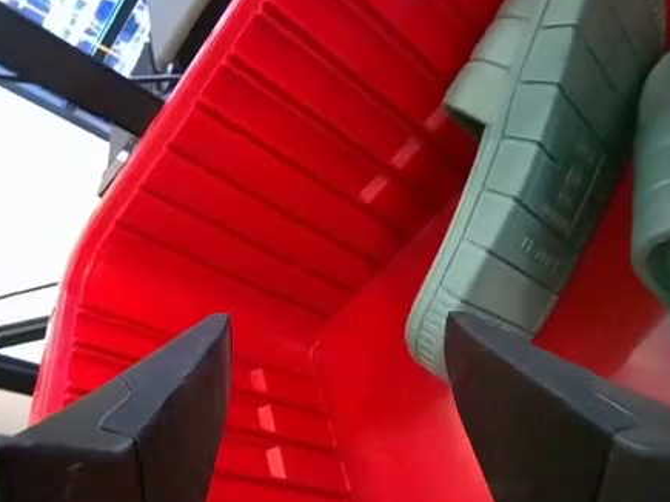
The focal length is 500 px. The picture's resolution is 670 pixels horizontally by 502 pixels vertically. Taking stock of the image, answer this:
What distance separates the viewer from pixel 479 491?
0.891ft

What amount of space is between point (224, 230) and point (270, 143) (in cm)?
6.8

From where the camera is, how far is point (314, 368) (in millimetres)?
397

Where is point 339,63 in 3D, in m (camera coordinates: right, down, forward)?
(0.002, -0.107, 0.284)

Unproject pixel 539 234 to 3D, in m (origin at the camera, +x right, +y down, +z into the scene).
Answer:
(0.098, -0.008, 0.249)

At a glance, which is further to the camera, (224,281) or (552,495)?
(224,281)

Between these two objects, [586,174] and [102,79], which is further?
[102,79]

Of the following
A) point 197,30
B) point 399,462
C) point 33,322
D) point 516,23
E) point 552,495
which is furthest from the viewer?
point 197,30

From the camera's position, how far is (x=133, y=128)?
383 millimetres

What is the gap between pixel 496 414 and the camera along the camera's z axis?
87mm

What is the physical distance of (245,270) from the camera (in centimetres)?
35.7

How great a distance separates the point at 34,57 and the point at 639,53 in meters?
0.371

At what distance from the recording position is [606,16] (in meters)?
0.237

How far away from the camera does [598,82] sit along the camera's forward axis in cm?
24.3

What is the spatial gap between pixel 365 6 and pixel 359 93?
0.157 ft

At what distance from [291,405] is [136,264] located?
14.7cm

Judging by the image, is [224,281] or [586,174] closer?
[586,174]

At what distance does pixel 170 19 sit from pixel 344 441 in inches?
25.59

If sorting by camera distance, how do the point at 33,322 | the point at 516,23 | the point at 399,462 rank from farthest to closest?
the point at 33,322
the point at 399,462
the point at 516,23

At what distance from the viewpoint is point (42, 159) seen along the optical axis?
290.4 centimetres

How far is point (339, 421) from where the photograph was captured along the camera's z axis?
0.361m

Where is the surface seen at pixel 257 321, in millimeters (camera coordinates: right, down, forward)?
(-60, 54, 381)

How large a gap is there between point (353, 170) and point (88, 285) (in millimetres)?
186
